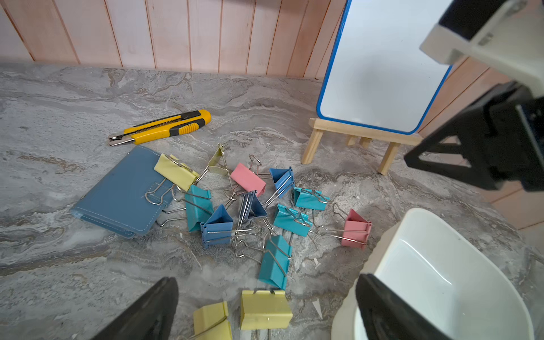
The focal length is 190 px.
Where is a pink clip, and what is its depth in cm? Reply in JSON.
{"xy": [242, 175], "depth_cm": 27.6}
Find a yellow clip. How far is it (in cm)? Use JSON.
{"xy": [267, 313], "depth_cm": 19.1}
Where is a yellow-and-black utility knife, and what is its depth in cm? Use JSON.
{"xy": [178, 124], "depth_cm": 30.7}
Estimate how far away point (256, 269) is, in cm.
23.4
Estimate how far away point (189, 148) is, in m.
0.31
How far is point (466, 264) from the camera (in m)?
0.27
